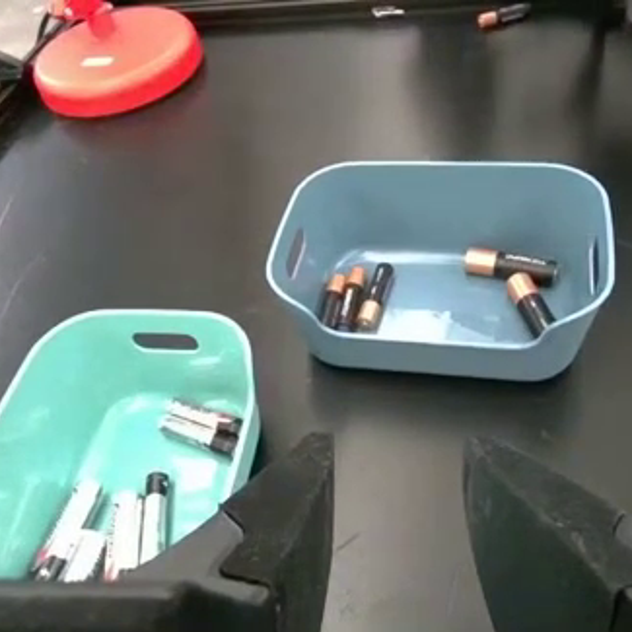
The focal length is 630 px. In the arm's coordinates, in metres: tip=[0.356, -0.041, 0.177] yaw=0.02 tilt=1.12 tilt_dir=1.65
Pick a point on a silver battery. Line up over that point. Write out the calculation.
Silver battery: pixel (88, 555)
Going straight down, the gripper lands: below the picture
Offset right in the picture ≈ -0.141 m
Offset up in the picture ≈ 0.065 m
Picture right, in the arm's axes = (cos(yaw), sin(yaw)) = (cos(0.02), sin(0.02)) = (1.000, 0.020)
Picture up, in the arm's axes = (-sin(yaw), cos(yaw)) = (-0.020, 1.000)
Move = offset right × picture right + offset up × picture up = -0.141 × (1.000, 0.020) + 0.065 × (-0.020, 1.000) = (-0.142, 0.062) m
Target = tip + move = (0.356, -0.041) + (-0.142, 0.062) = (0.214, 0.021) m
Length of the move = √((-0.142)² + 0.062²) = 0.155 m
Lined up before the move (within 0.02 m)? 0.155 ≥ 0.02, so no
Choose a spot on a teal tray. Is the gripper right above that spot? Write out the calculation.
Teal tray: pixel (70, 430)
Going straight down, the gripper lands: below the picture
Offset right in the picture ≈ -0.161 m
Offset up in the picture ≈ 0.123 m
Picture right, in the arm's axes = (cos(yaw), sin(yaw)) = (cos(0.02), sin(0.02)) = (1.000, 0.020)
Picture up, in the arm's axes = (-sin(yaw), cos(yaw)) = (-0.020, 1.000)
Move = offset right × picture right + offset up × picture up = -0.161 × (1.000, 0.020) + 0.123 × (-0.020, 1.000) = (-0.163, 0.120) m
Target = tip + move = (0.356, -0.041) + (-0.163, 0.120) = (0.193, 0.079) m
Length of the move = √((-0.163)² + 0.120²) = 0.202 m
Lined up (within 0.02 m)? 0.202 ≥ 0.02, so no
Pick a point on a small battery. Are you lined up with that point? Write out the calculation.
Small battery: pixel (156, 479)
Going straight down, the gripper lands: below the picture
Offset right in the picture ≈ -0.117 m
Offset up in the picture ≈ 0.100 m
Picture right, in the arm's axes = (cos(yaw), sin(yaw)) = (cos(0.02), sin(0.02)) = (1.000, 0.020)
Picture up, in the arm's axes = (-sin(yaw), cos(yaw)) = (-0.020, 1.000)
Move = offset right × picture right + offset up × picture up = -0.117 × (1.000, 0.020) + 0.100 × (-0.020, 1.000) = (-0.119, 0.098) m
Target = tip + move = (0.356, -0.041) + (-0.119, 0.098) = (0.237, 0.057) m
Length of the move = √((-0.119)² + 0.098²) = 0.154 m
Lined up (within 0.02 m)? 0.154 ≥ 0.02, so no
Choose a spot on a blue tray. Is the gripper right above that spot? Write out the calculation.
Blue tray: pixel (403, 214)
Going straight down, the gripper lands: below the picture
Offset right in the picture ≈ 0.010 m
Offset up in the picture ≈ 0.242 m
Picture right, in the arm's axes = (cos(yaw), sin(yaw)) = (cos(0.02), sin(0.02)) = (1.000, 0.020)
Picture up, in the arm's axes = (-sin(yaw), cos(yaw)) = (-0.020, 1.000)
Move = offset right × picture right + offset up × picture up = 0.010 × (1.000, 0.020) + 0.242 × (-0.020, 1.000) = (0.005, 0.242) m
Target = tip + move = (0.356, -0.041) + (0.005, 0.242) = (0.361, 0.201) m
Length of the move = √(0.005² + 0.242²) = 0.242 m
Lined up (within 0.02 m)? 0.242 ≥ 0.02, so no
